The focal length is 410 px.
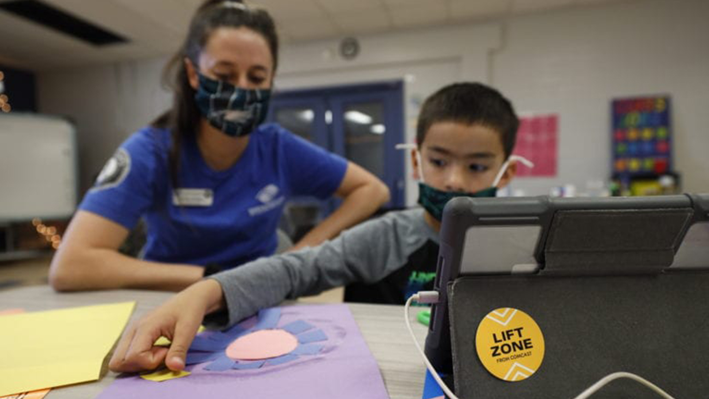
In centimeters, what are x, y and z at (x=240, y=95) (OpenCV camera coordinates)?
(-28, -26, 101)

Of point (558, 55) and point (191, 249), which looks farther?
point (558, 55)

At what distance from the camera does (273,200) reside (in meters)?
1.13

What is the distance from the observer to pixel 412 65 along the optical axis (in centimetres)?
394

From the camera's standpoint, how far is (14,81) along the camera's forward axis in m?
4.66

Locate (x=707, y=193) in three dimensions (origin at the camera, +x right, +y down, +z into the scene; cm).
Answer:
(28, 0, 32)

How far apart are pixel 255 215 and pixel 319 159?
0.85ft

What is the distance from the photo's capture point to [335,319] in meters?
0.60

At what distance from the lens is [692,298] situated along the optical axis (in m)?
0.35

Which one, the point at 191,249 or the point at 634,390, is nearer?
the point at 634,390

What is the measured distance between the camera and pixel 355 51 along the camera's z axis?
4039 millimetres

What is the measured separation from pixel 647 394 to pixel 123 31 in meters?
4.57

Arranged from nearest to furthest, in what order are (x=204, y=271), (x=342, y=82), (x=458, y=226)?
1. (x=458, y=226)
2. (x=204, y=271)
3. (x=342, y=82)

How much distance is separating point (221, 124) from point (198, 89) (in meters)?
0.11

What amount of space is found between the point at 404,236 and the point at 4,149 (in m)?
4.82

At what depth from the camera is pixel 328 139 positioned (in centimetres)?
428

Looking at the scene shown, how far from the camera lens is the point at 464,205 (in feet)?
1.01

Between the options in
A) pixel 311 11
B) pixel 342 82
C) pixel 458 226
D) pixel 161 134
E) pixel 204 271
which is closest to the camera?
pixel 458 226

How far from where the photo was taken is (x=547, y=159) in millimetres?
3609

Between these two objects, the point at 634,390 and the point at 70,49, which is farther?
the point at 70,49

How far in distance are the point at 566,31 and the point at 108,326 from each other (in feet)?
13.2

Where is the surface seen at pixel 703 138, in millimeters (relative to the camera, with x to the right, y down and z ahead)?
(2817, -489, 3293)

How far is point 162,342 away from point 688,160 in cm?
412
